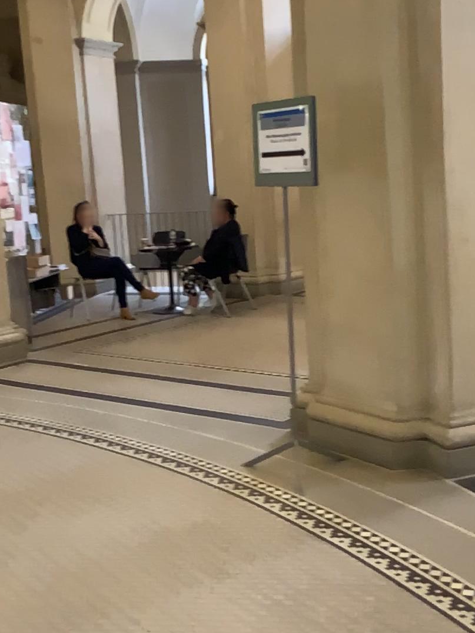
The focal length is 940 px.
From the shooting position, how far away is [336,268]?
460 centimetres

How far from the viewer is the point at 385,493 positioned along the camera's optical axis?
14.0 feet

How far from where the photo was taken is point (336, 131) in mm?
4481

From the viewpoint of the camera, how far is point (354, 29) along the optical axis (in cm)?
442

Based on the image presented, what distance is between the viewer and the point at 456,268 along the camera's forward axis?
439 cm

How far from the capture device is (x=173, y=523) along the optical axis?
160 inches

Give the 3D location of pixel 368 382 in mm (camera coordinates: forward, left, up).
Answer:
(4700, -654, -332)

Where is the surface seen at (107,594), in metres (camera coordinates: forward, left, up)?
(3.42, 0.47, -1.01)

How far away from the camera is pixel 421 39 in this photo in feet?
14.1

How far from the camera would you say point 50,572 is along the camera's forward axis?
144 inches

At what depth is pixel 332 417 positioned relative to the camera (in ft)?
15.8

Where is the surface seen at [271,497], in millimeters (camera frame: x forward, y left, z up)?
(4292, -153, -826)
